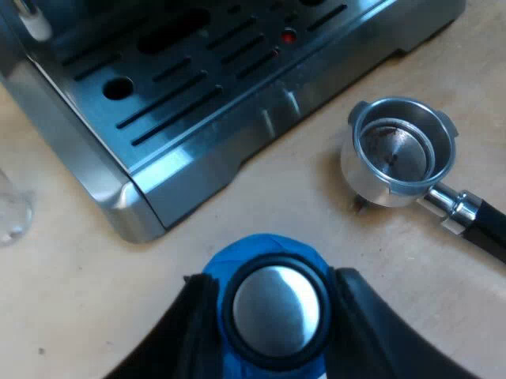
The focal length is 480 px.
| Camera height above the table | 293mm. |
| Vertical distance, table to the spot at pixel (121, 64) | 58mm. |
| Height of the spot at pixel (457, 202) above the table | 36mm. |
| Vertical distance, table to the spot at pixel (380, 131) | 48mm. |
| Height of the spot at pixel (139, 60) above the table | 58mm. |
